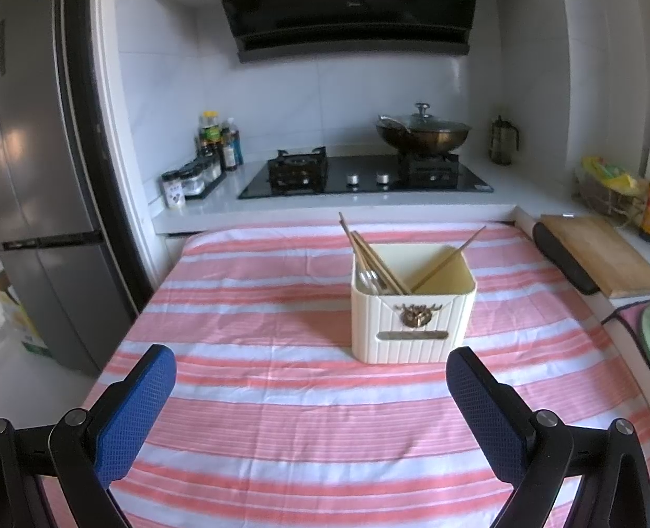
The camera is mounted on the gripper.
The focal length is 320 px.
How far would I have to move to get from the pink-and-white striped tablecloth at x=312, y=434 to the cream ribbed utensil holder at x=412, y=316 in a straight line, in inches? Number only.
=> 7.5
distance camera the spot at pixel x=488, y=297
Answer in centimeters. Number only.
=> 54.1
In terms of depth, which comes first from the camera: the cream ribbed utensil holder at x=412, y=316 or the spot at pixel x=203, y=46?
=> cream ribbed utensil holder at x=412, y=316
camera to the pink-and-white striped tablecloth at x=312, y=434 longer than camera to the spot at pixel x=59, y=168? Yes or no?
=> No.
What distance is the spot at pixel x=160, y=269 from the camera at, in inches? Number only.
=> 34.9
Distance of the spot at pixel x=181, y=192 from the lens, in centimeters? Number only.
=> 88.7
